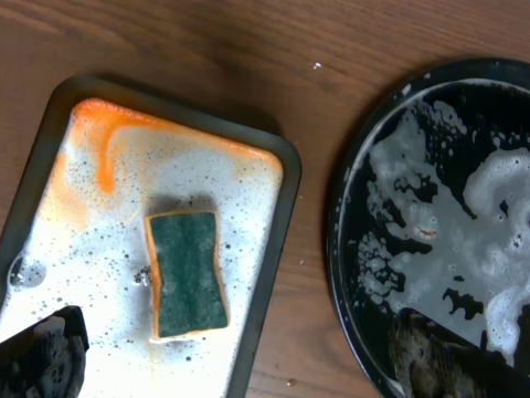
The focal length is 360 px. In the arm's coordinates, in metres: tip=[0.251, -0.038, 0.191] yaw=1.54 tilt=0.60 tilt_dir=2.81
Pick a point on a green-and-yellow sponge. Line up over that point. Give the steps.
Green-and-yellow sponge: at (186, 274)
Where the gripper would land: (191, 271)
Gap right in the image ≈ -0.003 m
Gap up in the image ≈ -0.002 m
Image right, in the arm's axes = (cos(yaw), sin(yaw)) = (cos(1.54), sin(1.54)) = (0.031, 1.000)
Image up, in the arm's axes = (-sin(yaw), cos(yaw)) = (-1.000, 0.031)
Move = gap right × image right + gap up × image up = -0.003 × (0.031, 1.000) + (-0.002) × (-1.000, 0.031) = (0.002, -0.003) m
New position = tip + move = (0.251, -0.038) + (0.002, -0.003) = (0.253, -0.041) m
Distance to move = √(0.002² + (-0.003)²) = 0.004 m
Lined up before the move (within 0.02 m)? 0.004 < 0.02, so yes
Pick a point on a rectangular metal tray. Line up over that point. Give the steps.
Rectangular metal tray: at (49, 122)
Where the gripper would land: (191, 271)
Gap right in the image ≈ -0.105 m
Gap up in the image ≈ 0.108 m
Image right, in the arm's axes = (cos(yaw), sin(yaw)) = (cos(1.54), sin(1.54)) = (0.031, 1.000)
Image up, in the arm's axes = (-sin(yaw), cos(yaw)) = (-1.000, 0.031)
Move = gap right × image right + gap up × image up = -0.105 × (0.031, 1.000) + 0.108 × (-1.000, 0.031) = (-0.111, -0.102) m
New position = tip + move = (0.251, -0.038) + (-0.111, -0.102) = (0.140, -0.140) m
Distance to move = √((-0.111)² + (-0.102)²) = 0.151 m
Lined up before the move (within 0.02 m)? 0.151 ≥ 0.02, so no
